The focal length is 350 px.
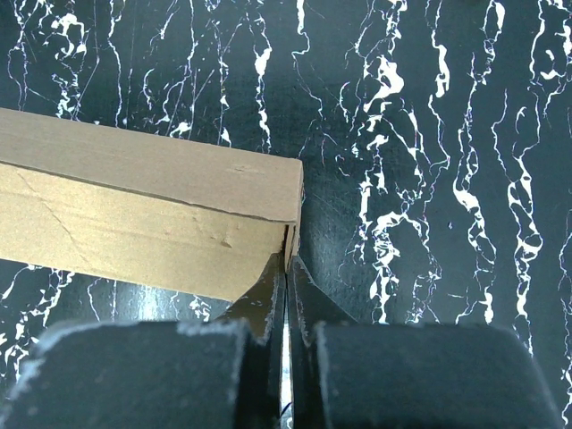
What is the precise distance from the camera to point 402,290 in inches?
13.23

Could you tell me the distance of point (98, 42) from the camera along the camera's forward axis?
13.17 inches

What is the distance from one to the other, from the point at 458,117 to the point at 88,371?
37.8 cm

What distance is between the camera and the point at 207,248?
0.150 metres

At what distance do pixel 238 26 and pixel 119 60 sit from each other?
12.0cm

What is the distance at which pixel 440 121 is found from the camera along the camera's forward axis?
0.341 meters

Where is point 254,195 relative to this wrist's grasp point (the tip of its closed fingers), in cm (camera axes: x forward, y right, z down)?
(0.2, -1.3, -2.9)

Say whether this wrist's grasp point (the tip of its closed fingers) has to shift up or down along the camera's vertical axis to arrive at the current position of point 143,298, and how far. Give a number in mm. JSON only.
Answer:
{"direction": "down", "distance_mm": 57}

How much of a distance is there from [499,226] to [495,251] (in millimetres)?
25

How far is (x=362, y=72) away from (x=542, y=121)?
0.186 m

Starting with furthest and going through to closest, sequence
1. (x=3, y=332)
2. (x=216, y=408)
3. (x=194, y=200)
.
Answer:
(x=3, y=332) > (x=194, y=200) > (x=216, y=408)

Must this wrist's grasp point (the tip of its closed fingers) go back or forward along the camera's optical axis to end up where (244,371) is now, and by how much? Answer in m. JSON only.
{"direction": "back", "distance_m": 0.105}

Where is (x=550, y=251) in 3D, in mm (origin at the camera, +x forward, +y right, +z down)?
(340, 256, 33)

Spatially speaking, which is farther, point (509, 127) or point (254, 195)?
point (509, 127)

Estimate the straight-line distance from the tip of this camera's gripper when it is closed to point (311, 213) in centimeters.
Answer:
18.9

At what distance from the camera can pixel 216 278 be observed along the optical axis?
0.155 metres

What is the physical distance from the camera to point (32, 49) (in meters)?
0.333

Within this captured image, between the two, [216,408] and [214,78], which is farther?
[214,78]

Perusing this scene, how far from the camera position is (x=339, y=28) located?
1.119 ft

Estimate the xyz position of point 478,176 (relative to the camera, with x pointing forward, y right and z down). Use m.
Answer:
(0.341, 0.185, -0.041)

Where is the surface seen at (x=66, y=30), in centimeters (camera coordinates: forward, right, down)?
(33.4, -21.5, -18.1)

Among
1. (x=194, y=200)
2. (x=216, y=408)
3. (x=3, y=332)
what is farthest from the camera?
(x=3, y=332)

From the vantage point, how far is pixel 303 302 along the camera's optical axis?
0.094 metres

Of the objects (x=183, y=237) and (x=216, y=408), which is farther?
(x=183, y=237)

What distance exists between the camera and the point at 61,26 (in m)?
0.334

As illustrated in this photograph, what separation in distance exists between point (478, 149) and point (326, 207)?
161 millimetres

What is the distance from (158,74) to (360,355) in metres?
0.364
